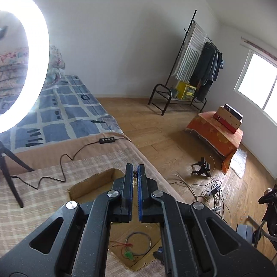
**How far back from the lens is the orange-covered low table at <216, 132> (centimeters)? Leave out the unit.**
133.6

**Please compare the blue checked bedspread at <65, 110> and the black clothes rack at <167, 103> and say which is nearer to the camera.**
blue checked bedspread

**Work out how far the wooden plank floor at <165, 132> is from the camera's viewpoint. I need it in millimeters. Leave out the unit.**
1454

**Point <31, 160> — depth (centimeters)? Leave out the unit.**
32.8

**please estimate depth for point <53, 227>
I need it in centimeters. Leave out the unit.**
4.8

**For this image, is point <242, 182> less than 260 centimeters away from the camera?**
Yes.

